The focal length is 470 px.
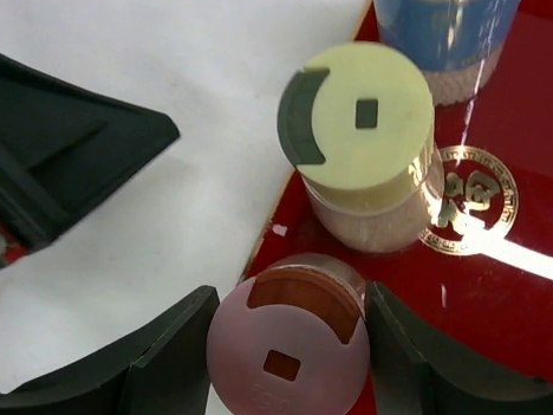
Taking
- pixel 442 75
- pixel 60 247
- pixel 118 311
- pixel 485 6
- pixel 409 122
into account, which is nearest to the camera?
pixel 409 122

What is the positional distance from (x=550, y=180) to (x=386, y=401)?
6.62 inches

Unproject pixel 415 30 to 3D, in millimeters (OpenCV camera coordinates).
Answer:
(53, -67, 176)

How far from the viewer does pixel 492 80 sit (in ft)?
0.77

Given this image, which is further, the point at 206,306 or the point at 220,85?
the point at 220,85

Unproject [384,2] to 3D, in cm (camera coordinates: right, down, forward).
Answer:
(4.1, -7.7, 17.8)

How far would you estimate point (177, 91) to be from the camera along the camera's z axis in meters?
0.29

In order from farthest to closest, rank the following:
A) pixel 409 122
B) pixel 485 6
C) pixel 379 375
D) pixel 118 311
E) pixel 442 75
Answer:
pixel 118 311
pixel 442 75
pixel 485 6
pixel 409 122
pixel 379 375

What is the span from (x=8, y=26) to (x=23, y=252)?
0.24m

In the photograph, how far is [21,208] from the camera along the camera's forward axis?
0.501ft

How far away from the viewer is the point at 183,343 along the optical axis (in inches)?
4.11

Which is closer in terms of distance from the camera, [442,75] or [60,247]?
[442,75]

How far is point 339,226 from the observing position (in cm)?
19.1

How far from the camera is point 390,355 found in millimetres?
97

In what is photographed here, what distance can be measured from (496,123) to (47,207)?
20.4 cm

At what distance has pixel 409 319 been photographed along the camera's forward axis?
4.11 inches

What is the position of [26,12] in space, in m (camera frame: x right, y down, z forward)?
(-0.171, -0.134, 0.337)

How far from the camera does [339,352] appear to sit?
4.49 inches

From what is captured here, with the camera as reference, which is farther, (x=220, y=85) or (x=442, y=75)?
(x=220, y=85)

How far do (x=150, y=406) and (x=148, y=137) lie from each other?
14.5 cm

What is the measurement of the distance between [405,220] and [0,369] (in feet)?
0.85

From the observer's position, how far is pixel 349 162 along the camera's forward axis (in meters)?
0.14

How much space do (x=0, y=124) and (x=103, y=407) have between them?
138mm
